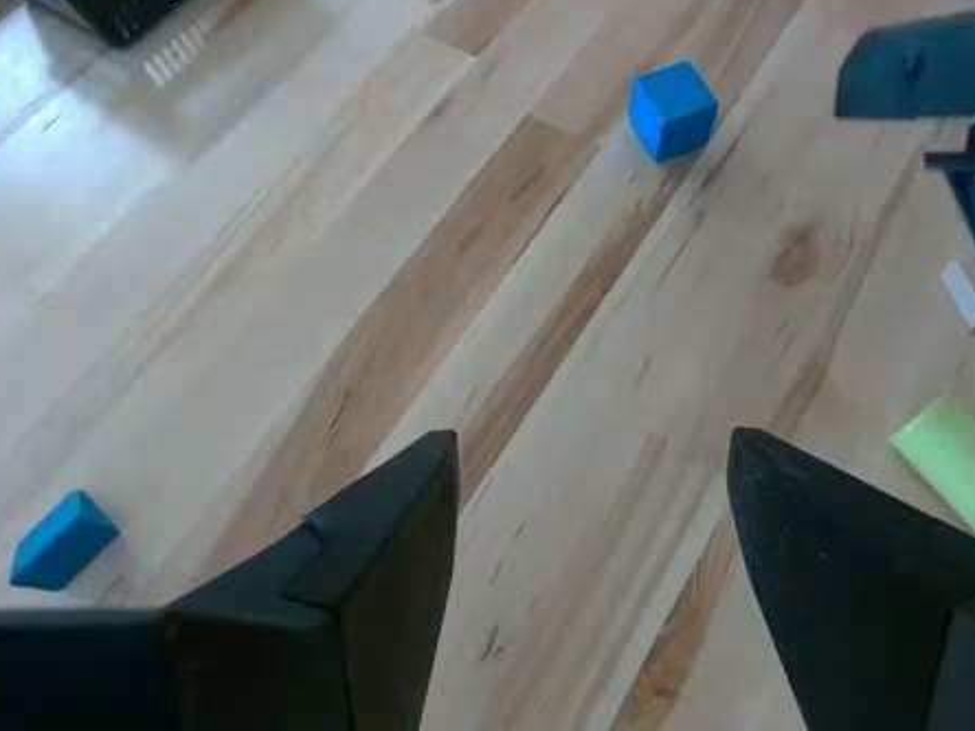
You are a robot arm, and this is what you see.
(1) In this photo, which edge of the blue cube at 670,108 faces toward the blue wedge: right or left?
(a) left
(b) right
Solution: a
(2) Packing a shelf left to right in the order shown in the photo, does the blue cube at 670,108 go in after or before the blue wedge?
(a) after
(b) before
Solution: a
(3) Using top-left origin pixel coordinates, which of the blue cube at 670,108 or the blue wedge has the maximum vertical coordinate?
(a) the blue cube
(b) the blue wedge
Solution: b
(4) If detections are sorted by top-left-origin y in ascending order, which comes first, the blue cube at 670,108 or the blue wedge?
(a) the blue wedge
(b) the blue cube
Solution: b
